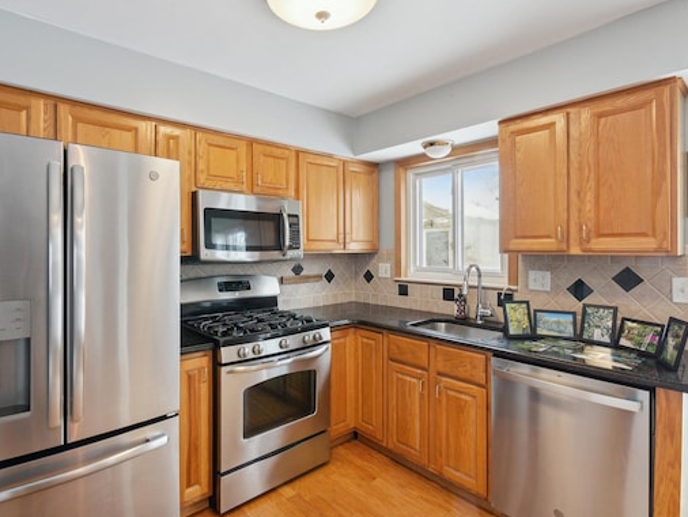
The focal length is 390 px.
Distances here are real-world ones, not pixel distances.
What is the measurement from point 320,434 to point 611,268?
194cm

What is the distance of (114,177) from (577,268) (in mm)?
2418

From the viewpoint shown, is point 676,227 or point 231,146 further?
point 231,146

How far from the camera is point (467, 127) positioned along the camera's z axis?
2.43 metres

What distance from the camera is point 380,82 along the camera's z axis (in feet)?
8.13

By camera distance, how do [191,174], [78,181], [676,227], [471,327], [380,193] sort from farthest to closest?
[380,193], [471,327], [191,174], [676,227], [78,181]

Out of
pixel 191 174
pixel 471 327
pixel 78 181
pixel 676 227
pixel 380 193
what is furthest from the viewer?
pixel 380 193

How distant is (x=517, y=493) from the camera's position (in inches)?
80.6

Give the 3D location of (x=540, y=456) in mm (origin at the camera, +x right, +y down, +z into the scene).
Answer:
(908, 920, 1957)

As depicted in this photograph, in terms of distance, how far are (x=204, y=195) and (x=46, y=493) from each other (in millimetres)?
1511

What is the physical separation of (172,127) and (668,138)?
2.44 m

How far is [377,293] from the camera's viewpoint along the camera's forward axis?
11.4ft

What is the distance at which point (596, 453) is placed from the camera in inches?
70.9

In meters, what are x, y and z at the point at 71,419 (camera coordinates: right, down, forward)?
(-0.99, 0.58, 1.37)

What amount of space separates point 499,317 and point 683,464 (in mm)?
1164

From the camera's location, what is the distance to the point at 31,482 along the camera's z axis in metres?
1.29

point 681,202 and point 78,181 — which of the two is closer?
point 78,181

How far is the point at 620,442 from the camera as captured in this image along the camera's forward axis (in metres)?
1.74

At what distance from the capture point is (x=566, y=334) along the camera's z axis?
2.23 m

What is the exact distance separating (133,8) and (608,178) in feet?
7.65

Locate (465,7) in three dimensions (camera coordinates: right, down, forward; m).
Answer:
(0.53, -1.11, 1.72)

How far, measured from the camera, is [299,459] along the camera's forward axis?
7.93 ft

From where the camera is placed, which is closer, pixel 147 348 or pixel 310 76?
pixel 147 348
